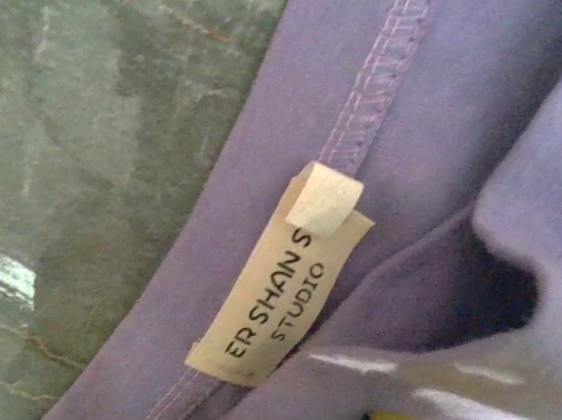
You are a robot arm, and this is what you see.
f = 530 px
[INFO] the surface at <390, 275> z-depth (centimetres): 9.4
[INFO] the surface at <398, 395> to the surface at <390, 275> dist (centimetres): 2.1
[INFO] the surface at <477, 174> depth (centimetres): 9.4
[INFO] measured depth of the surface at <47, 251> (centimetres): 9.0
